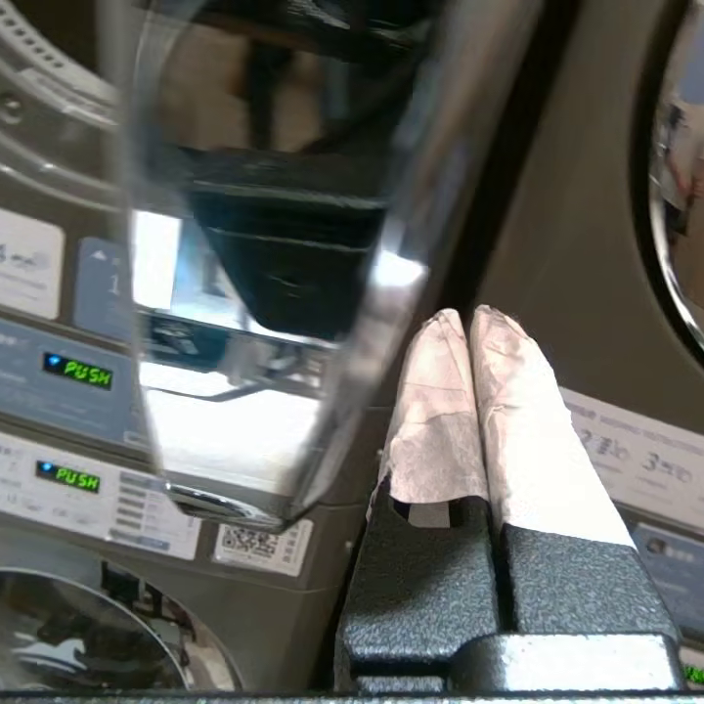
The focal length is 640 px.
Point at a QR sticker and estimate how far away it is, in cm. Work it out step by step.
Position in the image: (249, 549)
Edge pixels: (218, 533), (306, 549)
Apparent size = sqrt((306 - 218)^2 + (549 - 533)^2) = 89 px
Physical size ≈ 10.3 cm
Depth = focal length * physical size / apparent size = 640 * 10.3 / 89 = 74.1 cm
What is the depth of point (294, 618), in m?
0.788
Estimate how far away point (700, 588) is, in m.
0.673
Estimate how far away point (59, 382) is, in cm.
64.7
